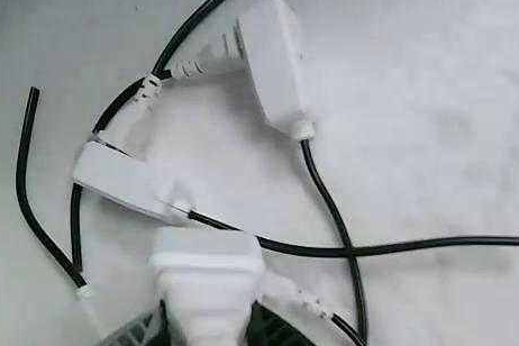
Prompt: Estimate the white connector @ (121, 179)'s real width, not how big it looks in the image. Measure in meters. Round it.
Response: 0.02 meters

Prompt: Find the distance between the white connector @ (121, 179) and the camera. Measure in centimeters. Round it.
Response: 24 centimeters

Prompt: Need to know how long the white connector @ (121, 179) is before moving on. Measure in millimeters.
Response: 61 millimeters

